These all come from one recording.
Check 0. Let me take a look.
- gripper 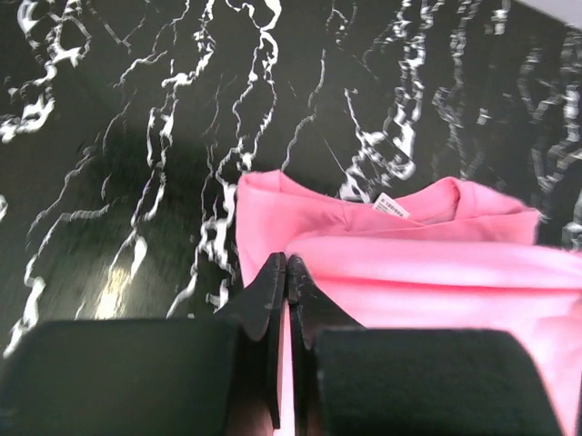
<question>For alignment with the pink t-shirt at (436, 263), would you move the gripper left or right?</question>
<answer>Right.</answer>
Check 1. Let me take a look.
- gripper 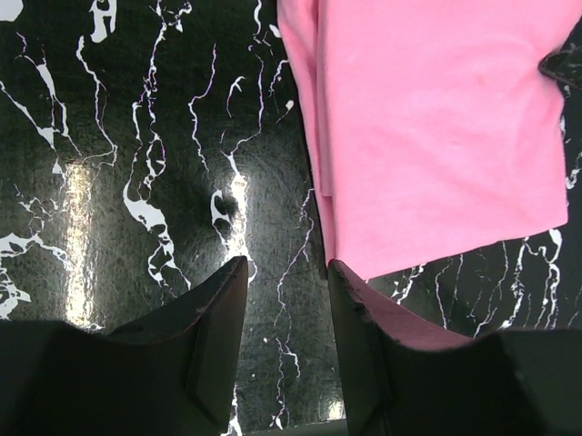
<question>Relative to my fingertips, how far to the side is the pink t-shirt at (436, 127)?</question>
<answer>10.9 centimetres to the right.</answer>
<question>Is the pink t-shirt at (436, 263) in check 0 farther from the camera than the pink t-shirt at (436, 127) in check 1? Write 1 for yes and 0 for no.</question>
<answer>0</answer>
